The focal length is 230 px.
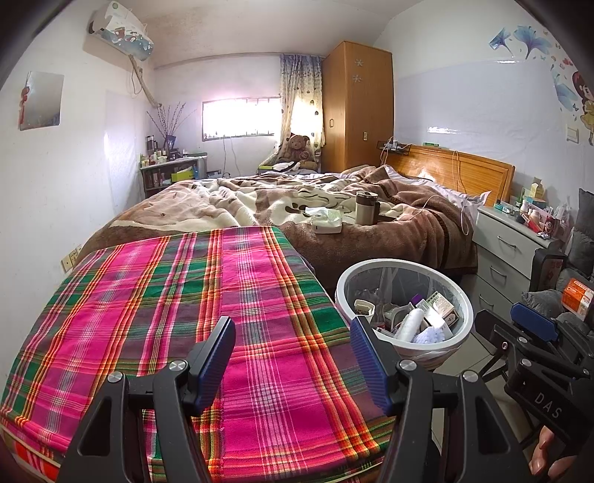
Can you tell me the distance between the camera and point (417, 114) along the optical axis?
150.1 centimetres

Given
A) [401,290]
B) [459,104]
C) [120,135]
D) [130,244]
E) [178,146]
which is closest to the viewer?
[401,290]

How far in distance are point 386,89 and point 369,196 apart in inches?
73.27

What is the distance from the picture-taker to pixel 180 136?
223.0 centimetres

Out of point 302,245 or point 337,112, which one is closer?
point 302,245

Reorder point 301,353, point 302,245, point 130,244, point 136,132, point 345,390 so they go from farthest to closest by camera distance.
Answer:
point 136,132 > point 302,245 > point 130,244 > point 301,353 > point 345,390

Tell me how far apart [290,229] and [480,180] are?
1212 mm

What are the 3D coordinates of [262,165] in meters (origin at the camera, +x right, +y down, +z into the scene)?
(-0.361, -1.073, 2.414)

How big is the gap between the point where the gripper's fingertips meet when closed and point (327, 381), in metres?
0.121

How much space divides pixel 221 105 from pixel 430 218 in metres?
2.600

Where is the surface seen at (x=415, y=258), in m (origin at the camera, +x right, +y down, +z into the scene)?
(0.450, -0.009, 0.767)

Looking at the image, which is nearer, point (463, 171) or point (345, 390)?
point (345, 390)

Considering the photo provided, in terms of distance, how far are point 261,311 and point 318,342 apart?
0.095 meters

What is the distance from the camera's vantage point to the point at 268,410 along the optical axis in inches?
6.94

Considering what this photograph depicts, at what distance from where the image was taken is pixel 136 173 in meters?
1.841

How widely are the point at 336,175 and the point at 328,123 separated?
904mm

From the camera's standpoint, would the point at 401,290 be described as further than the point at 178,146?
No

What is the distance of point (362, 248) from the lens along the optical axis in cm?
71.0

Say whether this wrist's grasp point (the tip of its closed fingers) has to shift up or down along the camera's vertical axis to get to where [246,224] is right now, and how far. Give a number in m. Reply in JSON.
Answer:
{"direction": "up", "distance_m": 0.160}

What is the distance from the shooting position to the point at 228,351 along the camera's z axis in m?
0.102

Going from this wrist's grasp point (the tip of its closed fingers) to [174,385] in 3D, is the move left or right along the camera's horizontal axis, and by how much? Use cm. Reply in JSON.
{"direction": "left", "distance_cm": 4.1}

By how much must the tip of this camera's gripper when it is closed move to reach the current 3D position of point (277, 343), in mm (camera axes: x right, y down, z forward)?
(-20, 61, 124)

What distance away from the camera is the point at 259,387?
0.199 meters

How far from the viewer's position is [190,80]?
1.905 m

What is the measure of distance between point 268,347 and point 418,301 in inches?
11.70

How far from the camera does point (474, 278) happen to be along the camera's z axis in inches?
31.66

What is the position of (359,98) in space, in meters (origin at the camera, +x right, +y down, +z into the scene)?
(0.618, -1.552, 1.722)
